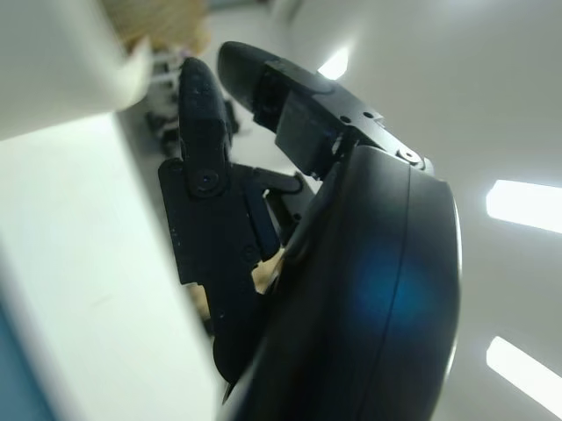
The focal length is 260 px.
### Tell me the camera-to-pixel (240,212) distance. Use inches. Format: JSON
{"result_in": 3.0}

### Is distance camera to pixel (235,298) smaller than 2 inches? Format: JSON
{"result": false}

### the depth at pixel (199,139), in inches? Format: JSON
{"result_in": 3.1}

